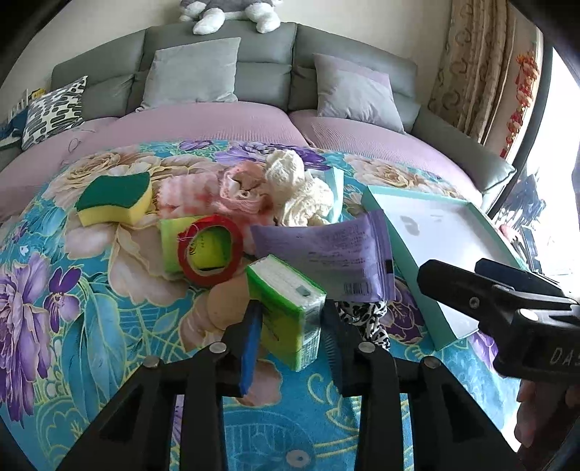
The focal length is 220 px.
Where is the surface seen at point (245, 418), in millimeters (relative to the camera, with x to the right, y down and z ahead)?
(-29, 112, 114)

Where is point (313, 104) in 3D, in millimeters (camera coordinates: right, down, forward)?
(110, -669, 863)

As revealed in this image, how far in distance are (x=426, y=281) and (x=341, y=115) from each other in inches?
33.60

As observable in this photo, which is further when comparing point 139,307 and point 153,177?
point 153,177

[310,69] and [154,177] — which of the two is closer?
[154,177]

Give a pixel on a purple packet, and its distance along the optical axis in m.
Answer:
(326, 257), 0.140 m

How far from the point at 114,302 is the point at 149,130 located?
19.81 inches

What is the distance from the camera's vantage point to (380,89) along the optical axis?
29.42 inches

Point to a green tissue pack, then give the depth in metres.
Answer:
[290, 308], 0.105 metres

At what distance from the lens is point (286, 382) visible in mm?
138

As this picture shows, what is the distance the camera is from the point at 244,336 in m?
0.086

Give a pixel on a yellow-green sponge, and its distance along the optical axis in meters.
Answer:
(116,199), 0.192 meters

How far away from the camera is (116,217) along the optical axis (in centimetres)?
19.8

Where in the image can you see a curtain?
[478,73]

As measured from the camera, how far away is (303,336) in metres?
0.113

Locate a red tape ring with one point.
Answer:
(210,249)

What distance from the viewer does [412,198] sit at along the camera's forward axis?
0.325 metres

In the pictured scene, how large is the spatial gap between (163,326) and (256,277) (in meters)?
0.097

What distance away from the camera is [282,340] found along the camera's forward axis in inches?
4.79

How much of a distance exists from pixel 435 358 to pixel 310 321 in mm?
64

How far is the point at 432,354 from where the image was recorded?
165 millimetres

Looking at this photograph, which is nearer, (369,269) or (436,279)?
(436,279)
